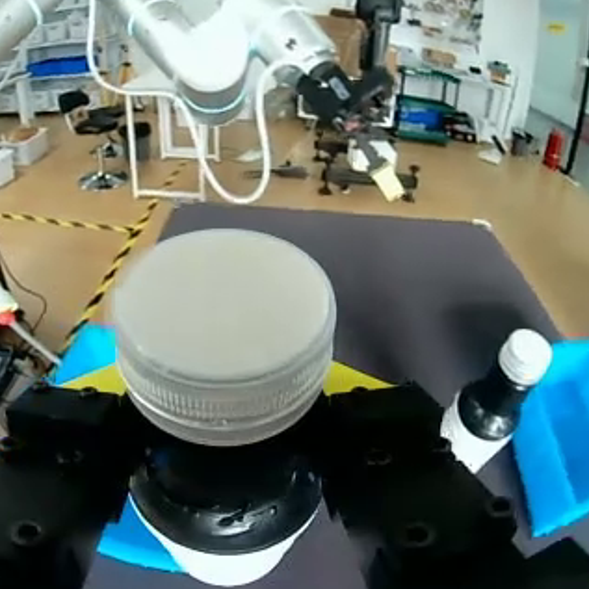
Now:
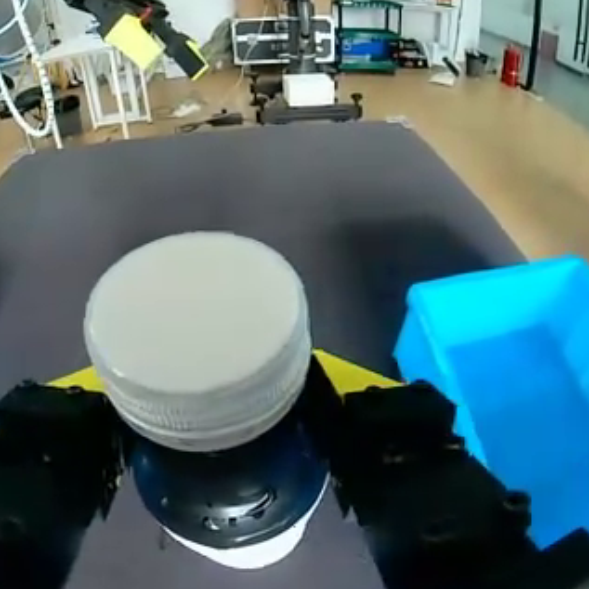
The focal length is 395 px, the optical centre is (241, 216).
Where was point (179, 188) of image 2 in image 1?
[342, 263]
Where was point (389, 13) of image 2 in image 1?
[446, 86]
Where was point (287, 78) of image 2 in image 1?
[353, 143]
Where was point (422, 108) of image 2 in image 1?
[468, 184]
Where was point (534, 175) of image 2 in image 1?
[563, 259]
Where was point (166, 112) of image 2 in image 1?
[231, 154]
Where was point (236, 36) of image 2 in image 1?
hidden
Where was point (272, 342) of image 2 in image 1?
[540, 357]
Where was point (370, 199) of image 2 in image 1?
[470, 288]
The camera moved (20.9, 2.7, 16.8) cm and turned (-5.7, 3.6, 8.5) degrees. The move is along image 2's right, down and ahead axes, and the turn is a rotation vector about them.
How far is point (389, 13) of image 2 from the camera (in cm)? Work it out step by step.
Match in image 1: (446, 86)
Lens distortion: too large to triangulate
Depth by eye ≈ 364.4 cm
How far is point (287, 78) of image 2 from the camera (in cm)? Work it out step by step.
Match in image 1: (353, 143)
Lens distortion: too large to triangulate
Depth by eye ≈ 236.9 cm
